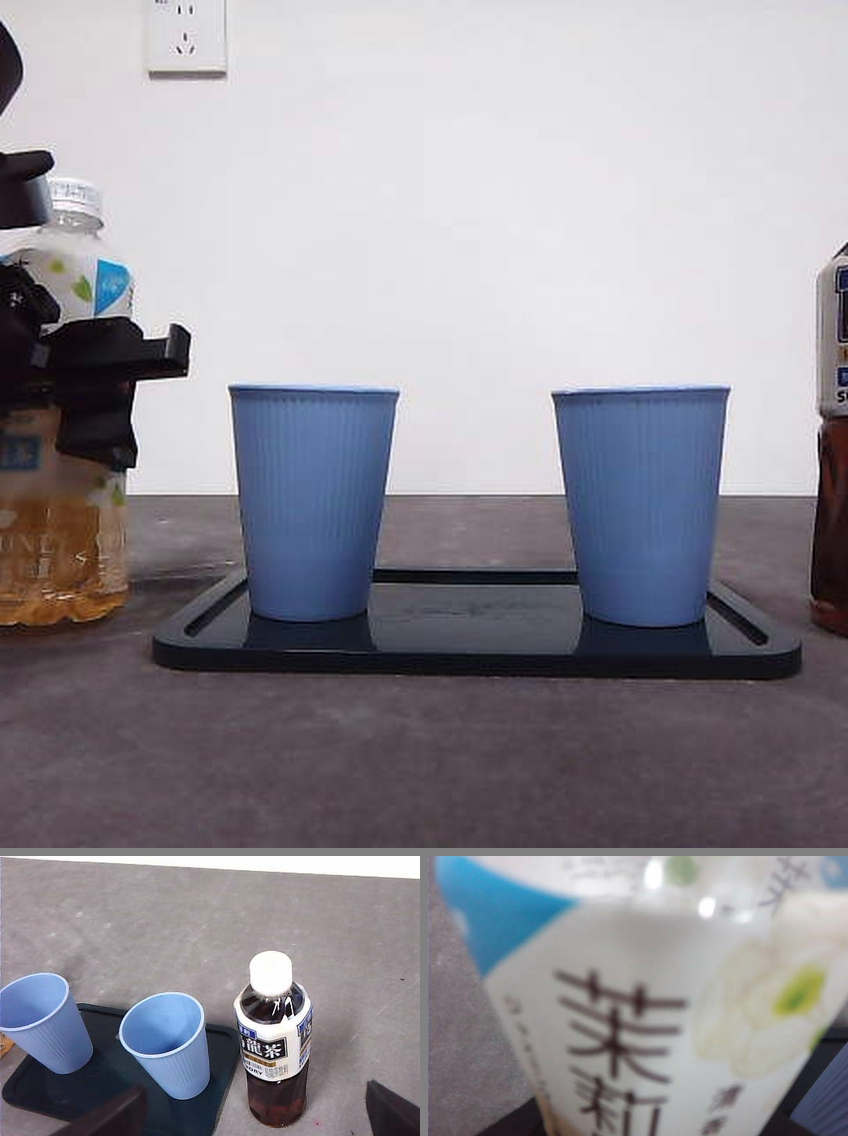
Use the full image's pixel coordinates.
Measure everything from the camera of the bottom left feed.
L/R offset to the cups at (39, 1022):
left 21.8cm
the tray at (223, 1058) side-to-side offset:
left 4.1cm
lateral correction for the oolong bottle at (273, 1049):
right
